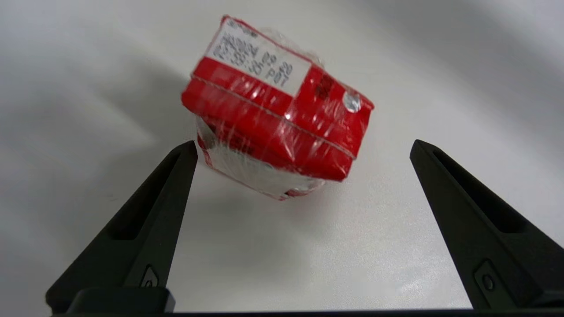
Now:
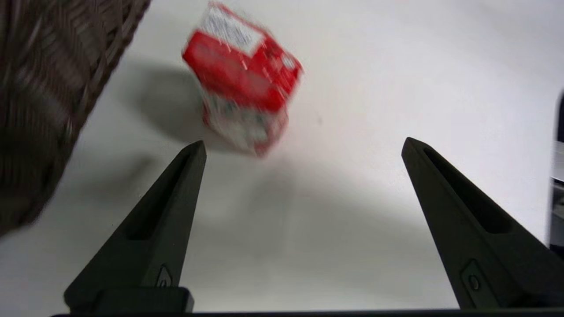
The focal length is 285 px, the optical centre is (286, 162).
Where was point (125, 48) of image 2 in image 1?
out of view
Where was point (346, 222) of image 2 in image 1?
[458, 21]
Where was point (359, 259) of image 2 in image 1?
[462, 57]
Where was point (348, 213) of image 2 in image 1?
[462, 15]
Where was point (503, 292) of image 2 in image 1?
on the gripper
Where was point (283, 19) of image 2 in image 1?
out of view
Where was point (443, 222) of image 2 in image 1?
on the gripper
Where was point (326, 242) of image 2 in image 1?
[435, 30]
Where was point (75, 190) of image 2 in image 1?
out of view
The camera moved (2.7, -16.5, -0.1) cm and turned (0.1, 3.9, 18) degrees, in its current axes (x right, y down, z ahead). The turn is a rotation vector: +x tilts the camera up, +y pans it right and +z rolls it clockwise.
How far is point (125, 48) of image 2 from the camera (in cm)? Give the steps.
Same point in image 1: out of view, so can't triangulate
Depth by eye ~ 19.7 cm
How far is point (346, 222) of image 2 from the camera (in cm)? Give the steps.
Same point in image 1: (458, 21)
Lens distortion: small
Without the rotation = (458, 21) rotated by (-0.1, -3.9, -18) degrees = (383, -16)
Shift in y = -16 - 222 = -238 px
Pixels from centre = -16 - 162 = -178 px
Depth = (focal length * move down - pixels from centre * move ahead) / shift = (285 * (-16.5) - (-178) * (-0.1)) / (-238) = (-4702.5 - 17.8) / (-238) = -4720.3 / (-238) = 19.8 cm
